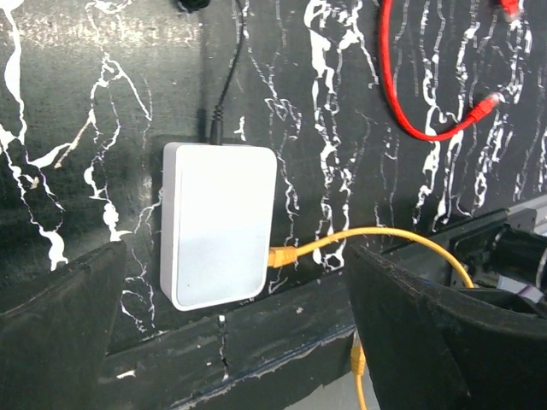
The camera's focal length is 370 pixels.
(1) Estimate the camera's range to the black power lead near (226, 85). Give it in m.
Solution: 0.233 m
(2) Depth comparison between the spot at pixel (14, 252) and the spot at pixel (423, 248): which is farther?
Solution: The spot at pixel (423, 248)
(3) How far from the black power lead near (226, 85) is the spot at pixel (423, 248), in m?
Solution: 0.291 m
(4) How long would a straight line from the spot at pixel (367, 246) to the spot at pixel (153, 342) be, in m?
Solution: 0.210 m
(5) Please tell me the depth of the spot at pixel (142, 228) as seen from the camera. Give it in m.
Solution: 0.222 m
